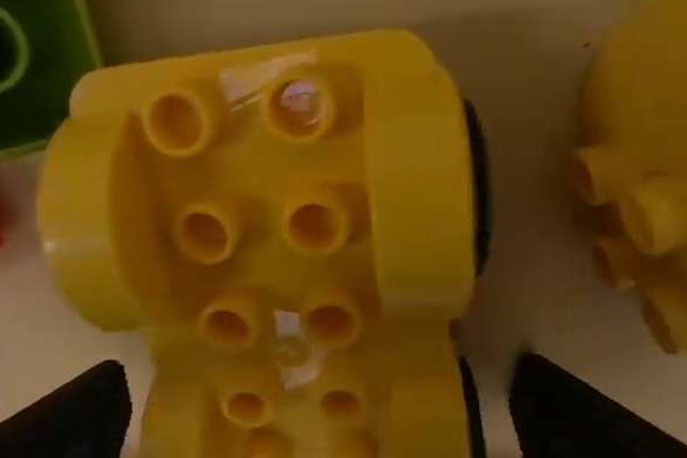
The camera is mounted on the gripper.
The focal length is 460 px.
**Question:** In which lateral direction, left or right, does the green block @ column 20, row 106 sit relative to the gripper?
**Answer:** Should be left.

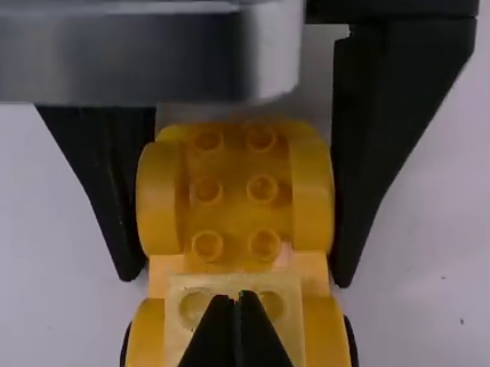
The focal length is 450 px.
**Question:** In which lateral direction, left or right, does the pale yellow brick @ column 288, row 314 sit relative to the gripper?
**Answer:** Should be right.

